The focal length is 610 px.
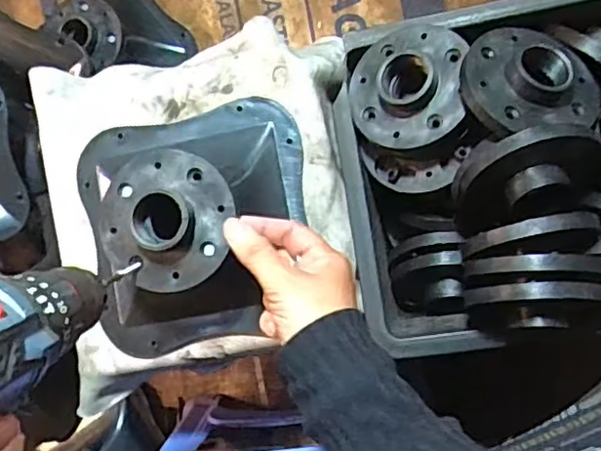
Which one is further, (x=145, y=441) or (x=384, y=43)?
(x=145, y=441)

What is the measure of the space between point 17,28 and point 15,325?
0.561 meters

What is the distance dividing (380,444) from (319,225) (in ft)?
0.633

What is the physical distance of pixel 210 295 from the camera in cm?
47.7

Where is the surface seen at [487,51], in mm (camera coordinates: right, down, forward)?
(132, -123, 433)

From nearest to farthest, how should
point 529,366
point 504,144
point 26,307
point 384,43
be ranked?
point 26,307 < point 504,144 < point 384,43 < point 529,366

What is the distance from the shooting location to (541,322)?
1.394 feet

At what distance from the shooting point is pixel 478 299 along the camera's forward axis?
43.5cm

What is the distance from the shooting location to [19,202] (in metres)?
0.669

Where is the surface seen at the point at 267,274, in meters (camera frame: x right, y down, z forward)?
(-0.020, 0.030, 0.377)

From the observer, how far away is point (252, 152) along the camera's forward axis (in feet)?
1.571

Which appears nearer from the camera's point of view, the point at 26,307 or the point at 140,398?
the point at 26,307

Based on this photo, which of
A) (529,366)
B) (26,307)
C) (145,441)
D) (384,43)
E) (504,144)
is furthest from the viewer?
(145,441)

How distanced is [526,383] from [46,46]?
0.634 meters

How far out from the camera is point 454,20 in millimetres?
482

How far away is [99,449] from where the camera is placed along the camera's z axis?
0.720 metres

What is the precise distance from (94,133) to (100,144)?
0.014m

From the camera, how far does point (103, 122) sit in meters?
0.506

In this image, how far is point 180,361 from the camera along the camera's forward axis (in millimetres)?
492

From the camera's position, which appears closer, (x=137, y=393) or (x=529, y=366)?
(x=529, y=366)

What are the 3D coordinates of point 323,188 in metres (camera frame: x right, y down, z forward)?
(0.018, -0.028, 0.478)

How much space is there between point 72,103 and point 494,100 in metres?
0.341

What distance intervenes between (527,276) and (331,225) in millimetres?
148
